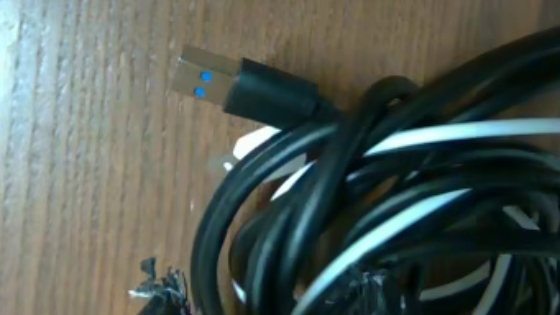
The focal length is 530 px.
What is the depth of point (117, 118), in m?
0.148
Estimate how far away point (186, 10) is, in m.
0.147
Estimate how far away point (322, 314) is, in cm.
12.1
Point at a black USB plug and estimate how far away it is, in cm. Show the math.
Pixel: (263, 94)
Edge pixels: (239, 115), (256, 63)
Apparent span = √((256 - 239)² + (115 - 63)²) = 55 px
Physical span ≈ 1.4 cm
Distance = focal length · physical span / apparent span = 530 · 1.4 / 55 = 13.5 cm
